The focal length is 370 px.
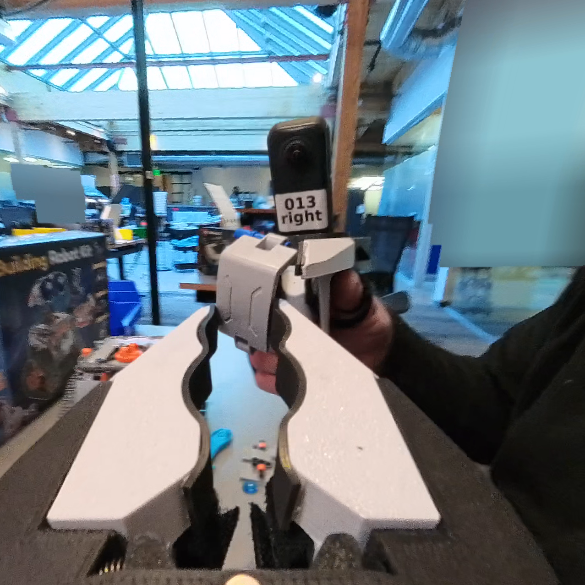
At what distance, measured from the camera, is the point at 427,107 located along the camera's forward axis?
5458 mm

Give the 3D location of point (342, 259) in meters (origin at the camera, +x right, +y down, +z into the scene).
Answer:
(0.023, -0.015, 0.195)

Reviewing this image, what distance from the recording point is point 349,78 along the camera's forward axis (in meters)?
4.04

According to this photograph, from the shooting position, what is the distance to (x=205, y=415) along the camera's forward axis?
0.47m

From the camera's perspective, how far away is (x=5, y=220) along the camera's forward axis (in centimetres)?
329.6

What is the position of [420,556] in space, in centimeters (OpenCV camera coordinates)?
(2.0, 4.2, 5.5)

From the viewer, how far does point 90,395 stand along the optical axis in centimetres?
8.0

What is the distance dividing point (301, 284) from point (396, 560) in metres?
0.11

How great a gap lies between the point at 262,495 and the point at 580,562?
0.770 ft

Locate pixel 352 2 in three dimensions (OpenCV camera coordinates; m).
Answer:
(0.493, -2.616, 3.960)

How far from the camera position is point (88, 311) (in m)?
0.55

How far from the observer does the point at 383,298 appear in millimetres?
865

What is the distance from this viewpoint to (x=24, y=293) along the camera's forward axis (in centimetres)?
40.6

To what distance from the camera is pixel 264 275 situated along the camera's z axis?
0.419ft
